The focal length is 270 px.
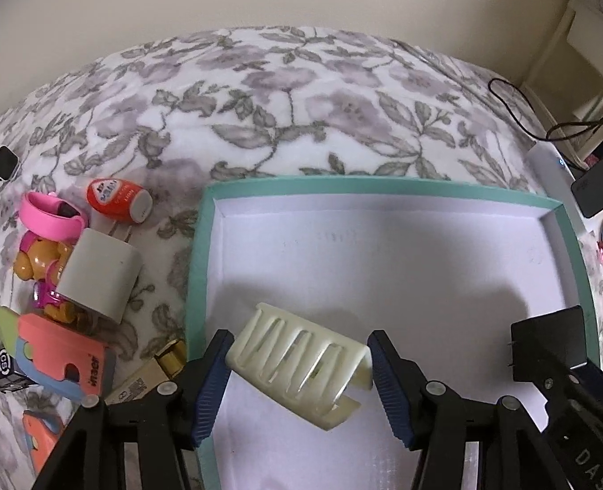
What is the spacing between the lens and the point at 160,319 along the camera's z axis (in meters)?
0.136

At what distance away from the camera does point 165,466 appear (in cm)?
4.1

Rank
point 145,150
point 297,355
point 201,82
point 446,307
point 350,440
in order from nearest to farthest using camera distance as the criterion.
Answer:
1. point 297,355
2. point 350,440
3. point 446,307
4. point 145,150
5. point 201,82

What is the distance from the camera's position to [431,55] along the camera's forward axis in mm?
297

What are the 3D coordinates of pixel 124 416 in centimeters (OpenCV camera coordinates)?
(-5.3, 4.9, 5.6)

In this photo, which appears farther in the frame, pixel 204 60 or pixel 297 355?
pixel 204 60

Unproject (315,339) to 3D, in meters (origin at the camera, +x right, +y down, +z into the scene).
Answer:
(0.005, 0.033, 0.092)

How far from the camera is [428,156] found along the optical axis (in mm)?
199

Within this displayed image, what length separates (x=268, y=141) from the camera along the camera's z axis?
7.45 inches

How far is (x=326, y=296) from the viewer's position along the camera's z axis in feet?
0.477

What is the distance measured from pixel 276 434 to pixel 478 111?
362 millimetres

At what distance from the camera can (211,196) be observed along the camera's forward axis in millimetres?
146

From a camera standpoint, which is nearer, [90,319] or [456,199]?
[90,319]

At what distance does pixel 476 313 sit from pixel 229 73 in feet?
0.972

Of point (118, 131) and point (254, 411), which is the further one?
point (118, 131)

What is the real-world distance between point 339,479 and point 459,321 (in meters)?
0.116

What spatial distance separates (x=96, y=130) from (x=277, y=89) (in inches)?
7.04

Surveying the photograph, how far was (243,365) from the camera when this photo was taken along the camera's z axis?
0.093 m

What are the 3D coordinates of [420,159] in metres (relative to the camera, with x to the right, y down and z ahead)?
(0.094, -0.069, 0.196)

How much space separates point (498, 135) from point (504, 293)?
0.193 m

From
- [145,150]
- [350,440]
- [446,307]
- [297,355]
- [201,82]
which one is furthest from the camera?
[201,82]

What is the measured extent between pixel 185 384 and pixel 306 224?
0.111 metres

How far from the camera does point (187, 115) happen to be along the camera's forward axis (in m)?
0.199
